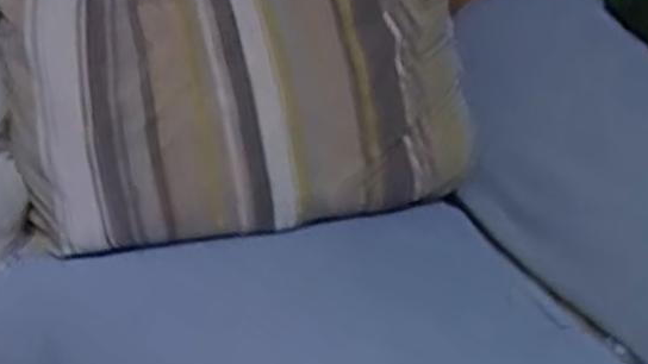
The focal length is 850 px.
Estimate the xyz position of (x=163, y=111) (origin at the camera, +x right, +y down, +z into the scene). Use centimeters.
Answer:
(-23.2, -10.3, 122.0)

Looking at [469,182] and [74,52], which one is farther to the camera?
[469,182]

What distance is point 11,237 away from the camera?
4.034 ft

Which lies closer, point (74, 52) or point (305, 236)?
point (74, 52)

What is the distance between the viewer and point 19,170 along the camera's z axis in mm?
1219

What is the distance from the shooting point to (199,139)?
4.039 ft

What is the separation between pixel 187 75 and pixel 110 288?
33.3 centimetres

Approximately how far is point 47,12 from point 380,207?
0.571 metres

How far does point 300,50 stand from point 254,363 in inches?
17.47

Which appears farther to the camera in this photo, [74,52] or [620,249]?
[620,249]

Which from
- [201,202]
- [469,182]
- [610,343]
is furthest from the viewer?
[469,182]

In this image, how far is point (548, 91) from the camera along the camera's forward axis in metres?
1.321

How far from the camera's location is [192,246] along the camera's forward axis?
4.106 ft

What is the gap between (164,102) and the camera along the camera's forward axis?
1217 mm

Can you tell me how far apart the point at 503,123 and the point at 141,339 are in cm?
65.1

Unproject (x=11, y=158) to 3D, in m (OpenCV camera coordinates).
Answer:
(-0.460, -0.035, 1.210)

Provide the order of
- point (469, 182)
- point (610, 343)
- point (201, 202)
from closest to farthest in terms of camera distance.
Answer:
point (610, 343)
point (201, 202)
point (469, 182)

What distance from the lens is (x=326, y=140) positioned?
1.247 m

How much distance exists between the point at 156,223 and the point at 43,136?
206 millimetres

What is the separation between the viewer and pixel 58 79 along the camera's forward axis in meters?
1.151

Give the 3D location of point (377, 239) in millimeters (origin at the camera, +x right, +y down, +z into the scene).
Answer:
(75, 85, 1281)

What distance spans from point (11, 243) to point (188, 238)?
271mm

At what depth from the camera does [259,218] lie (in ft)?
4.160
